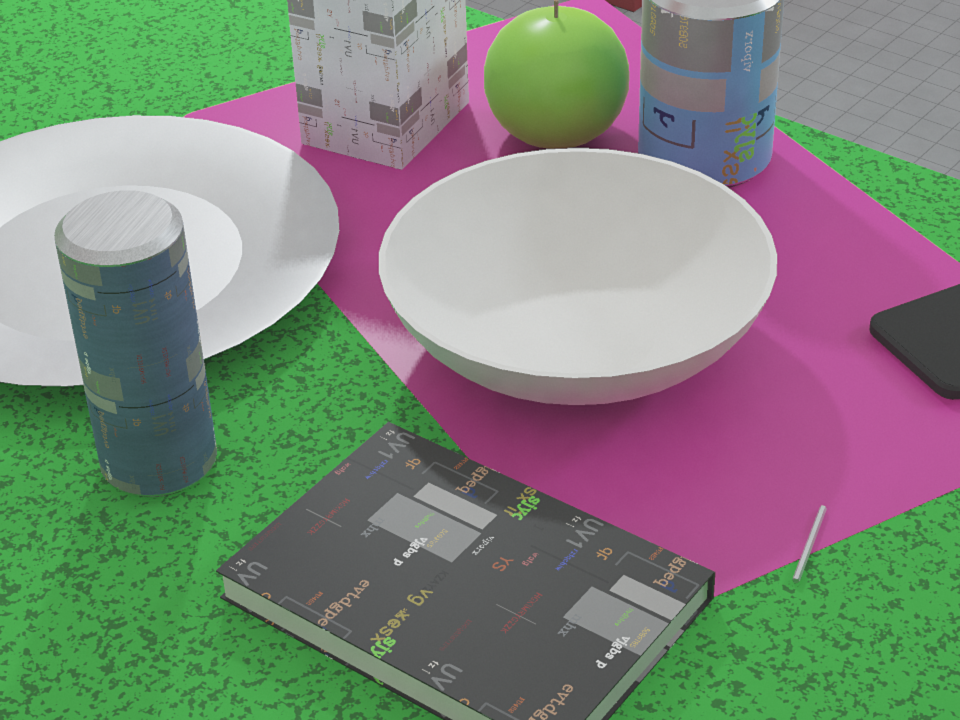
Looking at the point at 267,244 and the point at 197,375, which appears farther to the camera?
the point at 267,244

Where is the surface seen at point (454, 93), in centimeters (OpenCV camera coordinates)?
(-1.5, -15.3, 109.5)

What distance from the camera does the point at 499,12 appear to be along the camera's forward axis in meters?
2.728

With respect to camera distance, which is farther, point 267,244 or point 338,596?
point 267,244

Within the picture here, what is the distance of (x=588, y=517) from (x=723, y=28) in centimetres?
29.6

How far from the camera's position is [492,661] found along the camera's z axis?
0.748m

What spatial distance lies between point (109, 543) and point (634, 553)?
229mm

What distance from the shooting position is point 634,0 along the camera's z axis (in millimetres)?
2699

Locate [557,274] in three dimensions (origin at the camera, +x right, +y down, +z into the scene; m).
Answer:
(0.039, -0.043, 0.970)

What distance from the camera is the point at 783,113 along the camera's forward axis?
248.8 cm

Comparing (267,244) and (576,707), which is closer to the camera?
(576,707)

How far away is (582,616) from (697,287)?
23.5 centimetres

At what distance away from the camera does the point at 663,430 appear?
2.887ft

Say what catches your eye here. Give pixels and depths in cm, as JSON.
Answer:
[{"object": "can", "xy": [138, 341], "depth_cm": 79.6}, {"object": "book", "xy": [466, 587], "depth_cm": 78.1}]

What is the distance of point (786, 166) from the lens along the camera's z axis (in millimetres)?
1054

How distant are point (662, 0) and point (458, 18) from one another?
14.1 centimetres

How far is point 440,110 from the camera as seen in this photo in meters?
1.084

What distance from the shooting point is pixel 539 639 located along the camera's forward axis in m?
0.757
